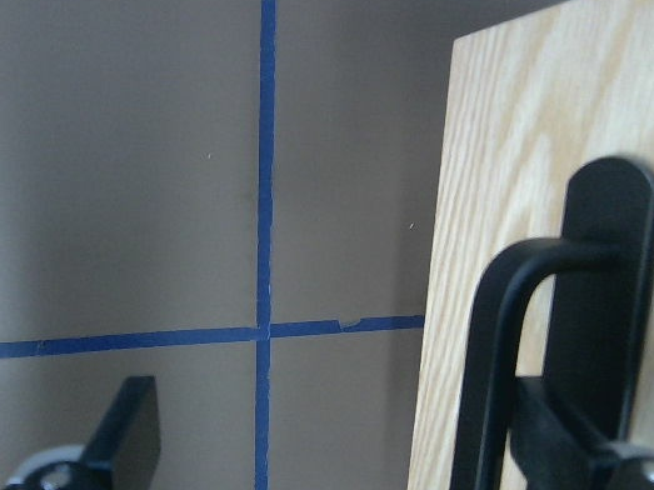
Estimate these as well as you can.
Input: Is the handle located at (492, 389) right of the gripper or left of it?
Output: right
Input: Which one, up or down in the camera frame, makes the tool point straight at the handle located at (492, 389)?
Output: up
